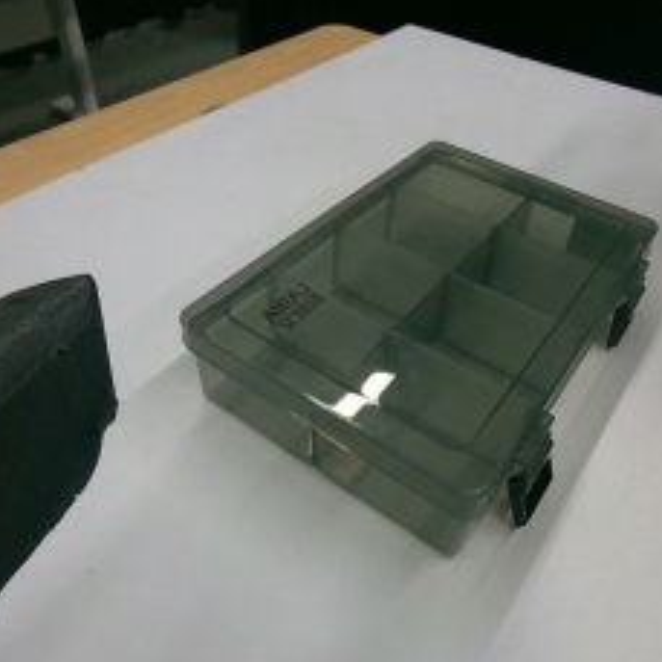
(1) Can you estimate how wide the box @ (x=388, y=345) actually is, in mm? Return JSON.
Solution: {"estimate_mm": 136}
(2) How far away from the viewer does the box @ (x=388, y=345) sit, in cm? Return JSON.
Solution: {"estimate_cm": 24.4}
